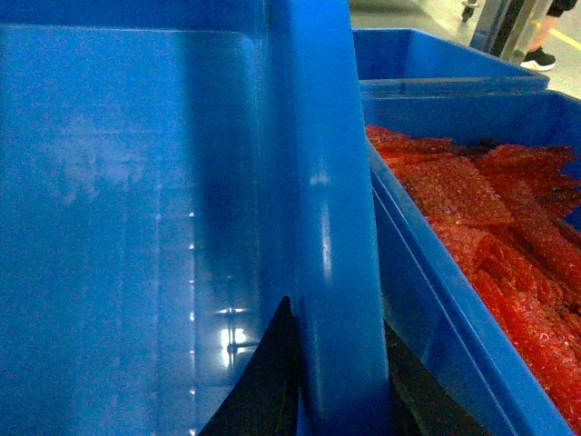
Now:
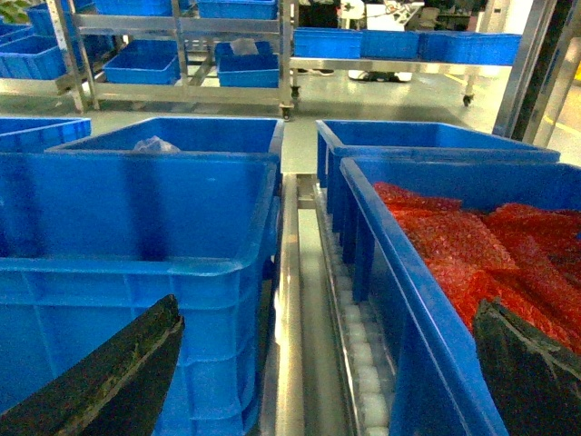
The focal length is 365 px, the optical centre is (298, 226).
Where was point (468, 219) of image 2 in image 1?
[461, 163]
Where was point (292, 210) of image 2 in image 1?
hidden
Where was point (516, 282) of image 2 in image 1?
[509, 233]
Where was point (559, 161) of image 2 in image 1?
[547, 87]
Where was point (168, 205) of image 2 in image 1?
hidden
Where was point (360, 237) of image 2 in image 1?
hidden
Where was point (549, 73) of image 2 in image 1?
out of view
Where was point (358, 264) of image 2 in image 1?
hidden
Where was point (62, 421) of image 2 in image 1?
on the gripper
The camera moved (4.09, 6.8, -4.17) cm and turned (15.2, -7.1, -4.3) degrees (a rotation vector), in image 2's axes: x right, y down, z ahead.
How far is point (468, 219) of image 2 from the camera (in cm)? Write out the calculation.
Match in image 1: (461, 163)
Lens distortion: small
With the camera's turn undone = (461, 163) rotated by (-15.2, 7.1, 4.3) degrees = (519, 275)
Shift in y = 275 - 219 = 56 px
Pixels from centre = 275 - 226 = 49 px
Depth = (focal length * move down - pixels from centre * move ahead) / shift = (365 * 6.8 - 49 * (-4.17)) / 56 = (2482 - (-204.33)) / 56 = 2686.33 / 56 = 48.0 cm
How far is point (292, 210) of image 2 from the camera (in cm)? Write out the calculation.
Match in image 1: hidden, so can't triangulate
Depth: about 76.8 cm
